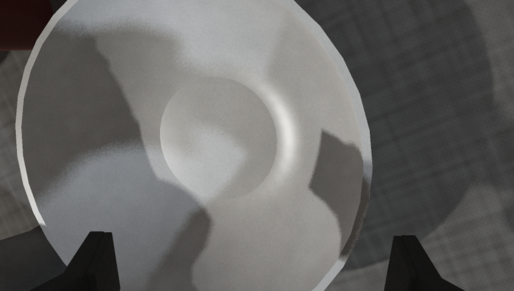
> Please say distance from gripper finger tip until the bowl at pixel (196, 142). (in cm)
Around 8.4cm.
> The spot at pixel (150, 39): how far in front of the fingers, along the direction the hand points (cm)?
Around 8.7cm.
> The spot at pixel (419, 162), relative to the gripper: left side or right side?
Right.
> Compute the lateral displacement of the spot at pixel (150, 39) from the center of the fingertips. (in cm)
Left by 4.6cm.
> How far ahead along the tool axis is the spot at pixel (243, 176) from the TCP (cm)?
Around 6.9cm.
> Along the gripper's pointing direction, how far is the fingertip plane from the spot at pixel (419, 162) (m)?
Around 0.054m.
